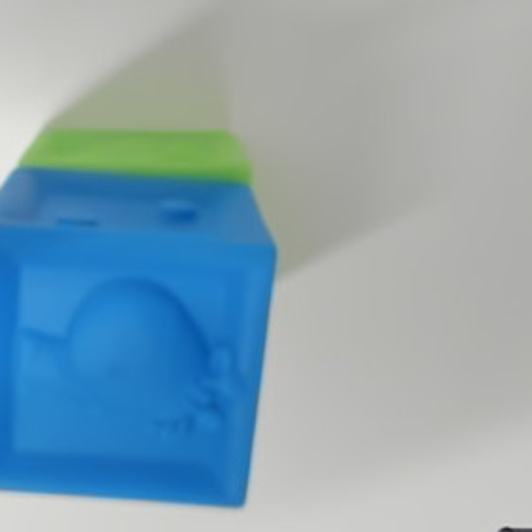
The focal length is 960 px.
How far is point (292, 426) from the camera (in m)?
0.292
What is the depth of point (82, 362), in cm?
17.7
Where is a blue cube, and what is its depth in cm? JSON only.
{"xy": [120, 319], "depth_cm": 17.4}
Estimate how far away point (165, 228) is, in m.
0.174
